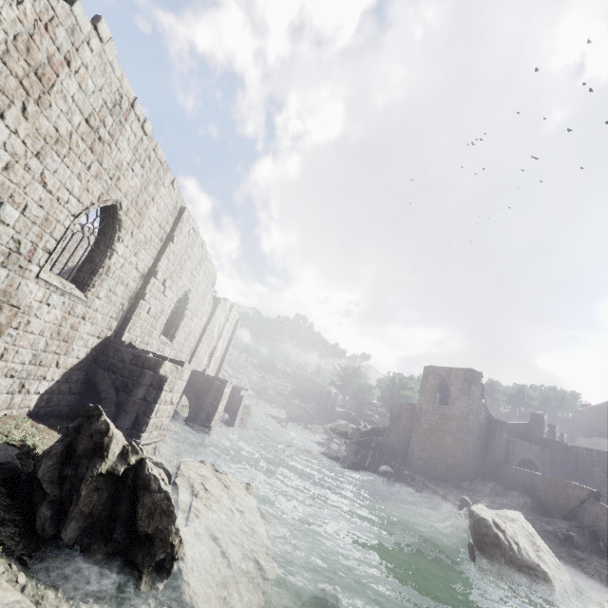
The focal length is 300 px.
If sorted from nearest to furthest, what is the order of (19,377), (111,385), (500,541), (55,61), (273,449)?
(55,61) → (19,377) → (111,385) → (500,541) → (273,449)

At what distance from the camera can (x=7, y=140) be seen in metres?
6.33

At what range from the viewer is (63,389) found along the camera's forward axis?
10.3 meters

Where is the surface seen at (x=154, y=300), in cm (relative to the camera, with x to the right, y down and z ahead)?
(-673, -15, 1368)

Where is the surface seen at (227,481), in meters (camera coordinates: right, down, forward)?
(-2.94, 6.81, 11.69)

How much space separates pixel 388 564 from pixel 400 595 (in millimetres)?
2152

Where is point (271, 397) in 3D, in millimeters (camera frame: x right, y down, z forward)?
(-8342, 23817, 77375)

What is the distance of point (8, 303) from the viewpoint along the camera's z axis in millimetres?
4730

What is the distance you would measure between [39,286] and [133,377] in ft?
14.7

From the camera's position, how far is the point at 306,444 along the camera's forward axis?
34750 millimetres

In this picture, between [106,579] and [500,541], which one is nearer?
[106,579]

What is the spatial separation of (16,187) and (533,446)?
42.9m

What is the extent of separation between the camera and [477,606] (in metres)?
12.7

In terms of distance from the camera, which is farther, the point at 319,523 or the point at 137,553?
the point at 319,523

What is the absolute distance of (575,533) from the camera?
19.6 meters

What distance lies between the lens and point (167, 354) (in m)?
17.8

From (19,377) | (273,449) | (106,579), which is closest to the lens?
(106,579)

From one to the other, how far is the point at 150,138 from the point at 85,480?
406 inches

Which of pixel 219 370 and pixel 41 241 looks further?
pixel 219 370

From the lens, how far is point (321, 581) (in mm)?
9641

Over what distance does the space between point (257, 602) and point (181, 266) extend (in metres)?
13.7

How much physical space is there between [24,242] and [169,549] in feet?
25.4

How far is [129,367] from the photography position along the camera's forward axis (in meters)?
11.4
